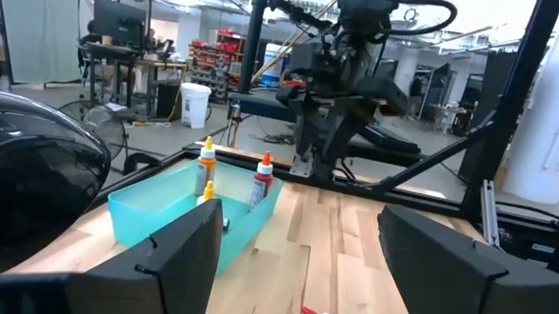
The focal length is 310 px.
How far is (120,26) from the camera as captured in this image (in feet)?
8.859

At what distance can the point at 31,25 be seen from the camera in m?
2.683

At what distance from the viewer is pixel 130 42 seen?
2777mm

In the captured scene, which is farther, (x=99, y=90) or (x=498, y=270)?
(x=99, y=90)

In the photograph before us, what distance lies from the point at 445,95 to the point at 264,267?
4.001m

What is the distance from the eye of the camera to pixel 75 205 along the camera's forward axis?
0.216 metres

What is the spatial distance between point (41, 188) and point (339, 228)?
0.375 metres

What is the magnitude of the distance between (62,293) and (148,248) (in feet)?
0.110

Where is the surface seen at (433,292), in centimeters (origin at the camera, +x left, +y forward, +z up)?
(-3.9, 7.7, -3.4)

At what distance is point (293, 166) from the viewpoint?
26.84 inches

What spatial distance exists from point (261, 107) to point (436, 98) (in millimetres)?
3482

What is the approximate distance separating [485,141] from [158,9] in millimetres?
4179

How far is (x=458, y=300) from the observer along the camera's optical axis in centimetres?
6.8

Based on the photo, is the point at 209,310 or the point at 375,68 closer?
the point at 209,310

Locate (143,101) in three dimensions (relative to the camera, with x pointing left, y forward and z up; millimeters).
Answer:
(1405, 3165, 573)

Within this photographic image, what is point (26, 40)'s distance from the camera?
2.671 meters

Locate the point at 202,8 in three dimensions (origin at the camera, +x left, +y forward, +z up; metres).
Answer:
(0.945, 3.776, 1.821)

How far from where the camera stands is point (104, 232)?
384 millimetres

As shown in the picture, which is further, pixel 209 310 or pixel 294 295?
pixel 294 295

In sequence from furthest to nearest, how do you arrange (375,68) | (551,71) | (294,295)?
1. (551,71)
2. (375,68)
3. (294,295)

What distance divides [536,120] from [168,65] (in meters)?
3.571

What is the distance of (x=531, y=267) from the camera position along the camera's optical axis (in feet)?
0.212

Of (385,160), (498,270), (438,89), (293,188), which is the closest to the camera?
(498,270)
